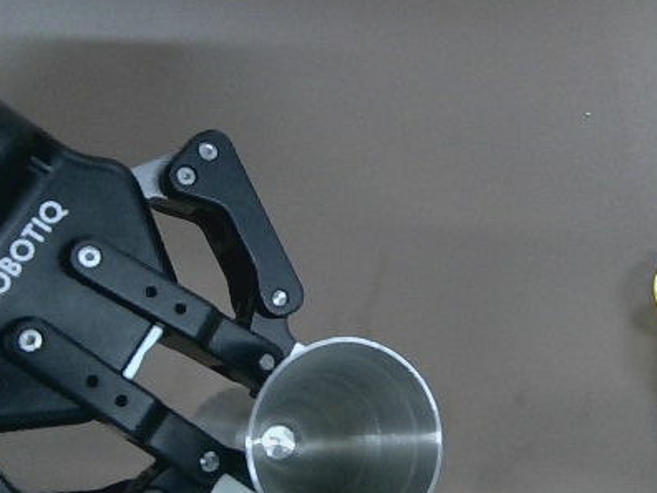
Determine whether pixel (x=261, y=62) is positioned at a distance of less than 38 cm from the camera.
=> no
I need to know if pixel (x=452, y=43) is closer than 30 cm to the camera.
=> no
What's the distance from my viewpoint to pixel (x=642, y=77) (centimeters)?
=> 53.1 cm
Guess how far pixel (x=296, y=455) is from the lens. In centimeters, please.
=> 21.2 cm
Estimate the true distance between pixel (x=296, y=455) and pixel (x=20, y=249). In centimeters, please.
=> 9.0 cm
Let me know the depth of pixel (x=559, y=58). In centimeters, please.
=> 54.4 cm
